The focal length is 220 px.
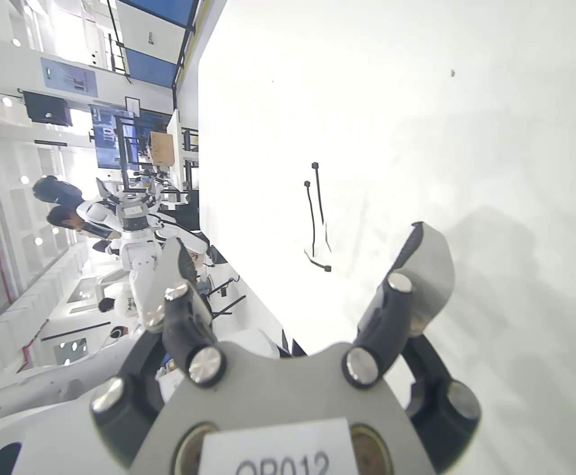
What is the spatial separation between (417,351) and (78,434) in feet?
1.824

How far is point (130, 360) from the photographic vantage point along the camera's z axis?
7.1 cm

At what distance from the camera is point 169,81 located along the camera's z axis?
3899 millimetres

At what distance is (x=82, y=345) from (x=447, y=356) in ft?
21.293

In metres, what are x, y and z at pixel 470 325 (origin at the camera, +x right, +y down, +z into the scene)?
(0.112, 0.063, 0.127)

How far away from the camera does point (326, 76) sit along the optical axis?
0.698 feet

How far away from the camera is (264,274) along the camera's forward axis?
35.8 cm

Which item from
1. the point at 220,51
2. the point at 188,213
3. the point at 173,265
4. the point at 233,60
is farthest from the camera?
the point at 188,213

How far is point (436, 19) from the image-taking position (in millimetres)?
131

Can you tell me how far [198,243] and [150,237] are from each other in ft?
5.374

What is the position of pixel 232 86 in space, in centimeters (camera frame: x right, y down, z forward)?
(-12.4, -29.4, 42.3)

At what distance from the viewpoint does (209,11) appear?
2.347m

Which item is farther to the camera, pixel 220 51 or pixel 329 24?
pixel 220 51

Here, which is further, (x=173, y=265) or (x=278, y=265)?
(x=278, y=265)

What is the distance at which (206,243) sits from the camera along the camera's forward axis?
2294 millimetres

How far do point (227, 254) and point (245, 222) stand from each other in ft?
0.499

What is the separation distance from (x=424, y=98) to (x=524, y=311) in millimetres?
142

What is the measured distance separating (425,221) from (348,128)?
0.363ft

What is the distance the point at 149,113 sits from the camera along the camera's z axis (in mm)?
3841

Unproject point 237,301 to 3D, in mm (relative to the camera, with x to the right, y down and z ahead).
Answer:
(-698, 980, 2620)

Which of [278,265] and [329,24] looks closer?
[329,24]

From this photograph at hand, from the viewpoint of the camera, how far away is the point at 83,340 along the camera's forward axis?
4.135m

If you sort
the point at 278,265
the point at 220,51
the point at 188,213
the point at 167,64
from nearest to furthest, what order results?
the point at 278,265 → the point at 220,51 → the point at 188,213 → the point at 167,64
